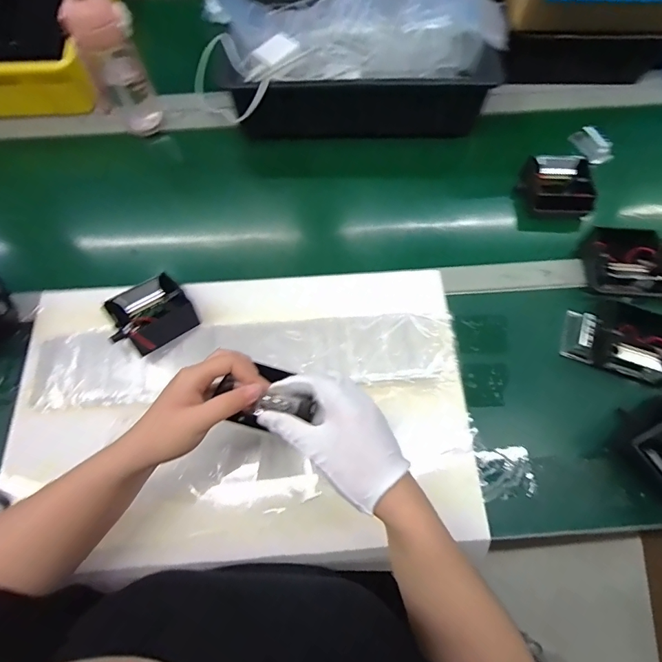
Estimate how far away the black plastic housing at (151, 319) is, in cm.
49.8
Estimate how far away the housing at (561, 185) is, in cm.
61.3
